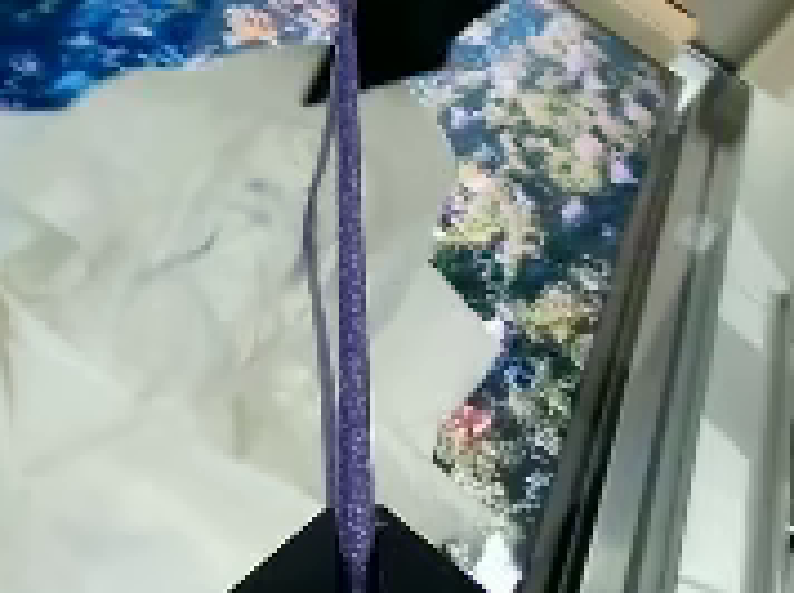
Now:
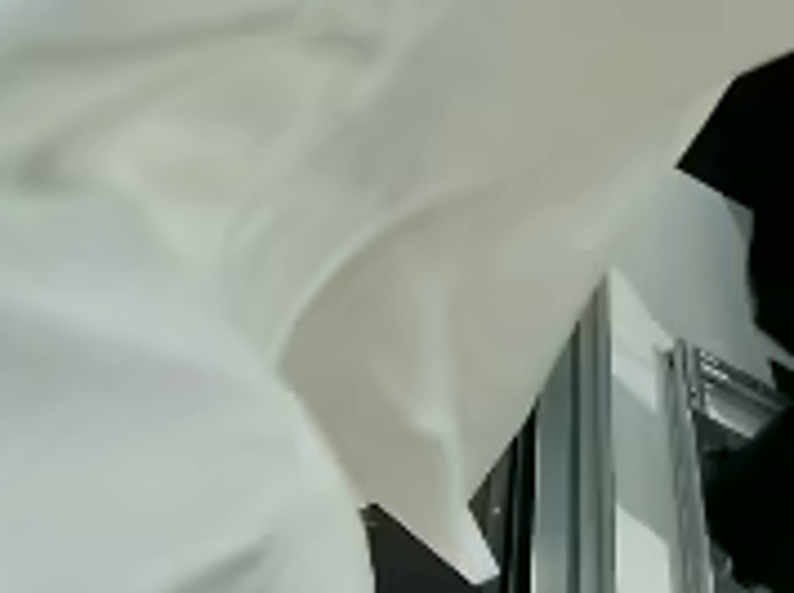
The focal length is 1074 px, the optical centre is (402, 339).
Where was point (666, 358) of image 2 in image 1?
[780, 300]
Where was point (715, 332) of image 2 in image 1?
out of view
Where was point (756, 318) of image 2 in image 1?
out of view
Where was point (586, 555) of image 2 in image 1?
[666, 451]
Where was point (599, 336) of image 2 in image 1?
[714, 273]
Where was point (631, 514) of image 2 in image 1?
[718, 430]
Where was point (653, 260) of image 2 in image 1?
[784, 212]
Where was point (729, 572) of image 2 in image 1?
out of view
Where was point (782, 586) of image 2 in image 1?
out of view
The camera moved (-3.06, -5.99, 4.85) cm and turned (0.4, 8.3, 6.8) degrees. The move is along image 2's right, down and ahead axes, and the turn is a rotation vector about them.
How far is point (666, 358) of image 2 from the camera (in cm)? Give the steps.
Same point in image 1: (780, 300)
Lens distortion: small
With the camera's turn undone = (780, 300) rotated by (-0.4, -8.3, -6.8) degrees = (606, 275)
Shift in y = 275 - 358 = -83 px
Pixels from centre = 275 - 339 = -64 px
Depth = (focal length * move down - pixels from centre * move ahead) / shift = (1074 * (-5.99) - (-64) * 4.85) / (-83) = (-6433.26 - (-310.4)) / (-83) = -6122.86 / (-83) = 73.8 cm
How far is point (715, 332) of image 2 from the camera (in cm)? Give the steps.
Same point in image 1: out of view, so can't triangulate
Depth by eye ~ 78.5 cm
